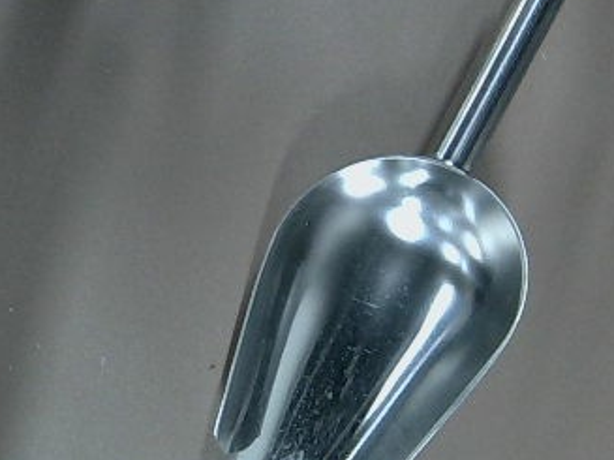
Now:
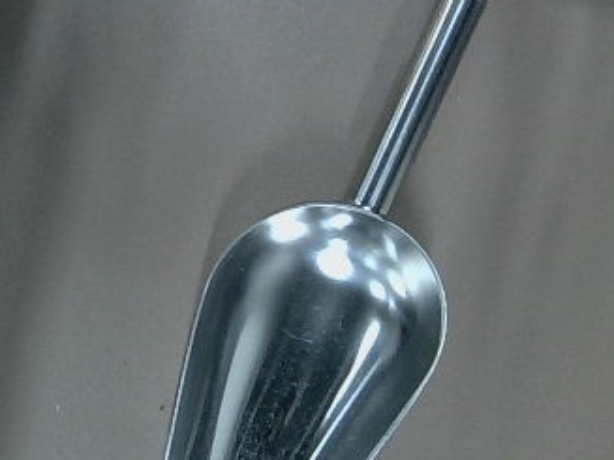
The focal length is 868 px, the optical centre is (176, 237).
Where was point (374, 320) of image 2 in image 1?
[445, 285]
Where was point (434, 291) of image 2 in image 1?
[515, 256]
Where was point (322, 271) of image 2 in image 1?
[391, 231]
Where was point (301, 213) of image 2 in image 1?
[377, 165]
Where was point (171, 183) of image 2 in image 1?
[234, 130]
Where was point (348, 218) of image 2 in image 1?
[425, 175]
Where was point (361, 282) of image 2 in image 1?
[433, 244]
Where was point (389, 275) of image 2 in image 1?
[465, 237]
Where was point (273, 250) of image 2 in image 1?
[343, 205]
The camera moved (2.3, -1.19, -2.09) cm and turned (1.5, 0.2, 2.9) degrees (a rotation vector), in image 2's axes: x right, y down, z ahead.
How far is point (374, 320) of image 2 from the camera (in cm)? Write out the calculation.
Match in image 1: (445, 285)
Lens distortion: small
With the camera's turn undone = (445, 285) rotated by (-1.5, -0.2, -2.9) degrees = (445, 294)
Disparity in x = 445 − 374 = 71 px
Pixels from centre = 445 − 176 = 269 px
Depth = (focal length × move right − pixels from centre × move ahead) ÷ disparity = (868 × 2.3 − 269 × (-2.09)) ÷ 71 = (1996.4 − (-562.21)) ÷ 71 = 2558.61 ÷ 71 = 36.0 cm
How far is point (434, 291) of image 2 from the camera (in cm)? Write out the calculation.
Match in image 1: (515, 256)
Lens distortion: small
With the camera's turn undone = (515, 256) rotated by (-1.5, -0.2, -2.9) degrees = (513, 262)
Disparity in x = 513 − 434 = 79 px
Pixels from centre = 513 − 176 = 337 px
Depth = (focal length × move right − pixels from centre × move ahead) ÷ disparity = (868 × 2.3 − 337 × (-2.09)) ÷ 79 = (1996.4 − (-704.33)) ÷ 79 = 2700.73 ÷ 79 = 34.2 cm
